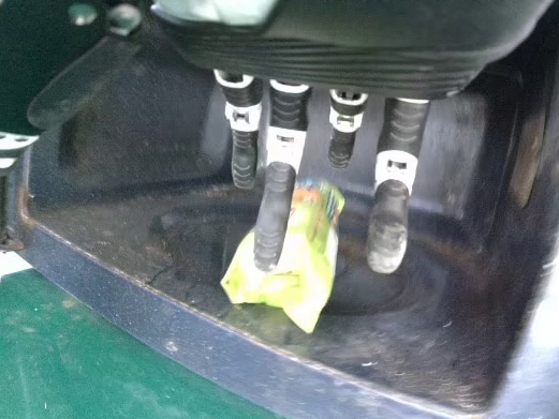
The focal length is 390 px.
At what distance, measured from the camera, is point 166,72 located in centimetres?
32.5

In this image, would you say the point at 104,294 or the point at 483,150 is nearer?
the point at 104,294

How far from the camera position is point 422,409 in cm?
14.2

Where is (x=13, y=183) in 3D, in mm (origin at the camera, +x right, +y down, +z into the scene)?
(-197, -14, 251)

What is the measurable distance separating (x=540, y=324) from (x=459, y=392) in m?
0.05

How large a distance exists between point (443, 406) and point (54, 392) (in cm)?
18.2

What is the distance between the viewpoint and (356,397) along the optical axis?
15.4 centimetres

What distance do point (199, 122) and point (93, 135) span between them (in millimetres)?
116

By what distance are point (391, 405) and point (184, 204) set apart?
24.3 centimetres

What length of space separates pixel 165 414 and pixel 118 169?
0.698 feet

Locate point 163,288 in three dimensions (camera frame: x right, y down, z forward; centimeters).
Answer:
(-6.2, 4.3, 20.4)

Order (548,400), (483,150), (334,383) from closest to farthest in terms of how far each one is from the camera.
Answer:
(548,400) < (334,383) < (483,150)

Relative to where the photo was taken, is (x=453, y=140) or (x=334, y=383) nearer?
(x=334, y=383)

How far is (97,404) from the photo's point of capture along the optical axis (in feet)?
0.55

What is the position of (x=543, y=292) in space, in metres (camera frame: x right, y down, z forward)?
(0.091, 0.031, 0.115)

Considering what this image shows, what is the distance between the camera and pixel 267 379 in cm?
17.5

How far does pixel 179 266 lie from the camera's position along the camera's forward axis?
231 millimetres

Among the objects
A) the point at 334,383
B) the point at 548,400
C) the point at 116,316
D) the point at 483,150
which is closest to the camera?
the point at 548,400

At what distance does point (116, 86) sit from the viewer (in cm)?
29.3

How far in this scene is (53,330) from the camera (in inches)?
8.35

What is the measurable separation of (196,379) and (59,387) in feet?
0.24

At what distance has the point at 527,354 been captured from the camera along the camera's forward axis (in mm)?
119
